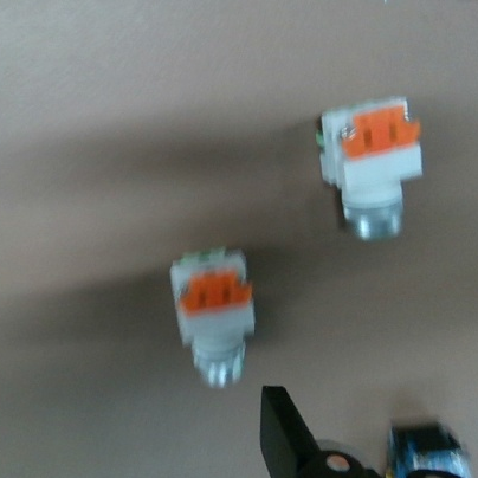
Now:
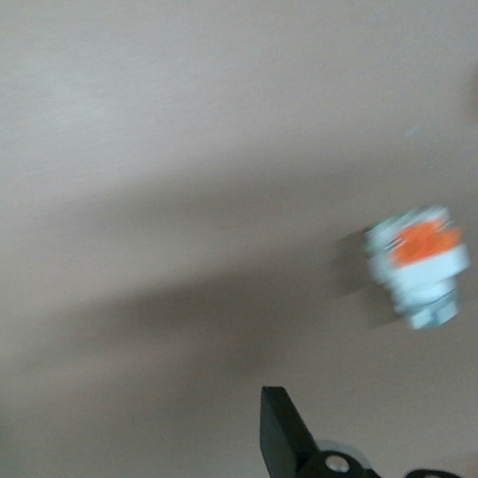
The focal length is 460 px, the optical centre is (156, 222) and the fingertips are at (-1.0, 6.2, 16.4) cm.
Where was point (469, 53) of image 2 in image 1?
out of view
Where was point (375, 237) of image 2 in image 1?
[325, 126]
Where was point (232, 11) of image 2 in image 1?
out of view
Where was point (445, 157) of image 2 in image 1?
[418, 36]
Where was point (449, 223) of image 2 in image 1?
[408, 117]
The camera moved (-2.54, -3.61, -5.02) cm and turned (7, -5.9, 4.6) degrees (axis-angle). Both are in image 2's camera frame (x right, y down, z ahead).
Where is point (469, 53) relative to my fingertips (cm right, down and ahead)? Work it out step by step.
Match in image 1: out of view, so can't triangulate
Depth by eye ≈ 25.9 cm
Right of the camera ≈ 17.8 cm
Down from the camera ≈ -9.6 cm
From the fingertips = (right, down, depth) - fingertips = (17.8, -9.6, 25.9) - (-1.0, 6.2, 16.4) = (18.8, -15.8, 9.5) cm
Between the fingers? no
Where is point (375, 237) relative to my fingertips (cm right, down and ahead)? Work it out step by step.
Match in image 1: (325, 126)
Lens distortion: small
Corrected for the turn = (325, 126) rotated by (-7, 5.9, -4.6) degrees = (371, 165)
Disparity in y = 165 - 237 = -72 px
Pixels from centre = 165 - 222 = -57 px
Depth = (focal length · move down - pixels from centre · move ahead) / disparity = (460 · (-3.61) - (-57) · (-5.02)) / (-72) = (-1660.6 - 286.14) / (-72) = -1946.74 / (-72) = 27.0 cm
Right of the camera = (x - centre x) · depth / focal length = (375 - 156) · 27.0 / 460 = 12.9 cm
Down from the camera = (y - centre y) · depth / focal length = (237 - 222) · 27.0 / 460 = 0.9 cm
From the fingertips = (right, down, depth) - fingertips = (12.9, 0.9, 27.0) - (-1.0, 6.2, 16.4) = (13.9, -5.3, 10.6) cm
Between the fingers? no
